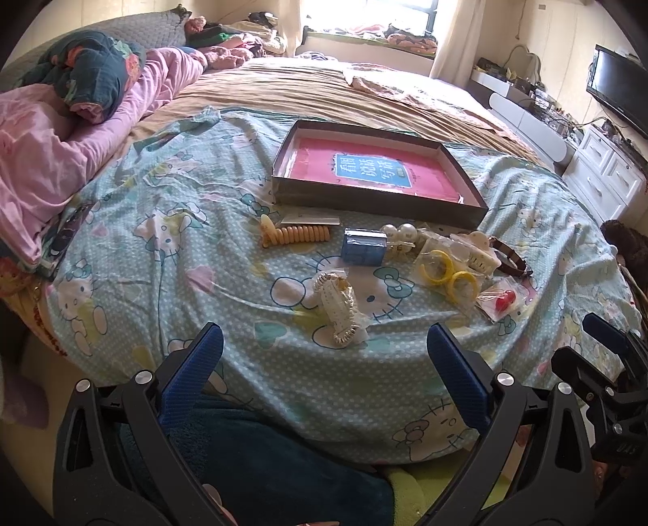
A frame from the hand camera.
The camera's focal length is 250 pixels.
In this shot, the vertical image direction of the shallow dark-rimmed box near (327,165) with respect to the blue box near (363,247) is up.
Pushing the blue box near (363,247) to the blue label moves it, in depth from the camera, farther
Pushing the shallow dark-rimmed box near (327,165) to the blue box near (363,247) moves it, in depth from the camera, closer
